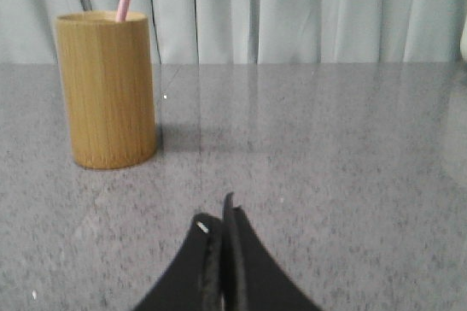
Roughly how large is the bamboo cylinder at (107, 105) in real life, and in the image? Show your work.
True size ≈ 15.3 cm
Edges: (100, 11), (113, 168)
Size in pixels = sqrt((113 - 100)^2 + (168 - 11)^2) = 158 px
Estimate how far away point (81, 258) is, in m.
0.27
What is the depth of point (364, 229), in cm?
29.1
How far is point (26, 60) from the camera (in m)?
0.80
